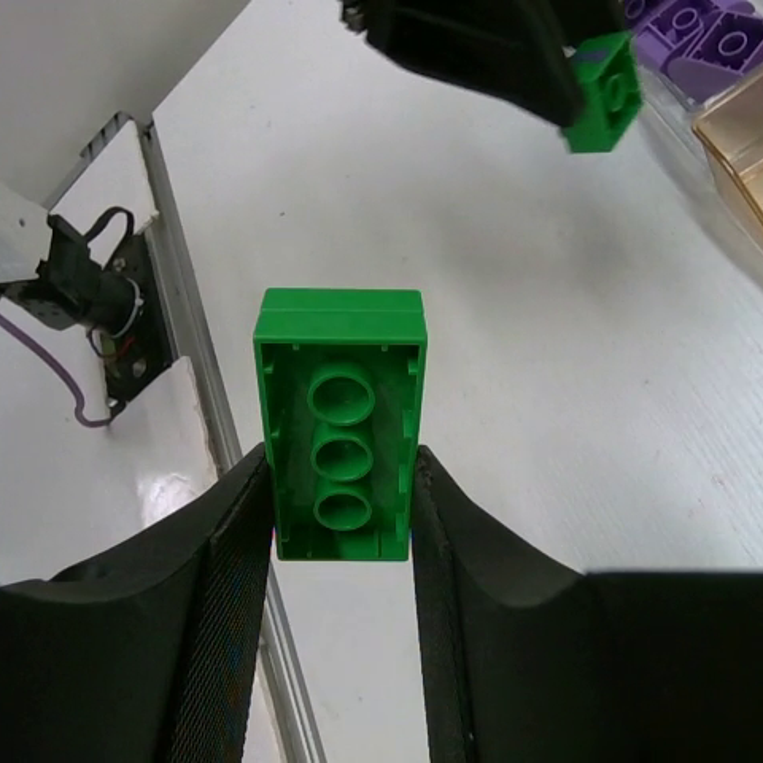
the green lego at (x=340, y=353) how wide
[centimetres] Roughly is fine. Somewhere near 3 cm.
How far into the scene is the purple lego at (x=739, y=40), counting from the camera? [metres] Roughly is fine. 0.33 m, roughly.
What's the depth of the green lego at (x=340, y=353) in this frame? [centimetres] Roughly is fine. The depth is 12 cm.
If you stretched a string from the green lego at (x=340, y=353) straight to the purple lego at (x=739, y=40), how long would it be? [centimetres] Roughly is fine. About 35 cm.
